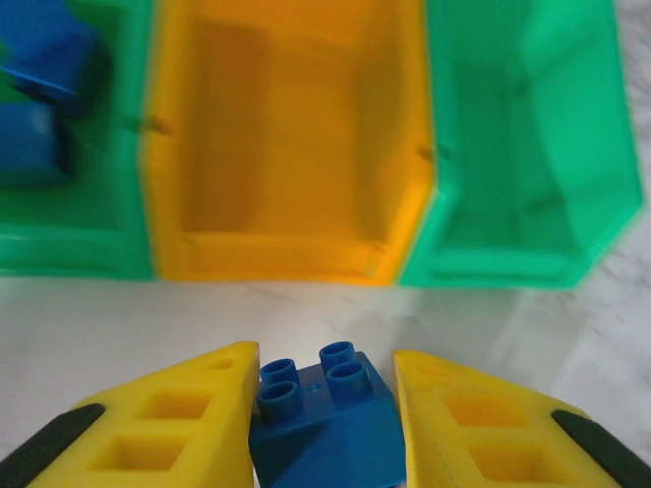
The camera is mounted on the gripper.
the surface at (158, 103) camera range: 6 in
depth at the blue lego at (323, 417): 3 in
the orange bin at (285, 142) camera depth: 10 in
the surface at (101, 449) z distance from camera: 2 in
